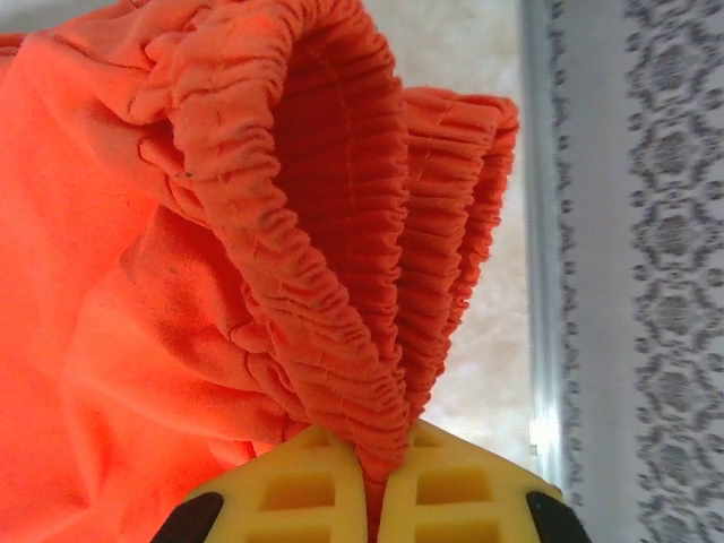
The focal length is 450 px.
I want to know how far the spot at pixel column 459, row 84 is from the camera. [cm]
The spot at pixel column 459, row 84 sits about 34.3 cm away.
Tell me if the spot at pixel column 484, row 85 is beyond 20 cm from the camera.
Yes.
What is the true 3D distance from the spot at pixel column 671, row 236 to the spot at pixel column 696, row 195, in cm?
I'd say 3.4 cm.
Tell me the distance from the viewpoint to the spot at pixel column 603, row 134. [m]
0.369 m, roughly.
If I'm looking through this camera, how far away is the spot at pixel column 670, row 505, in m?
I'd estimate 0.352 m.
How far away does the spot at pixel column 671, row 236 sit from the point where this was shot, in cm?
32.5 cm from the camera.
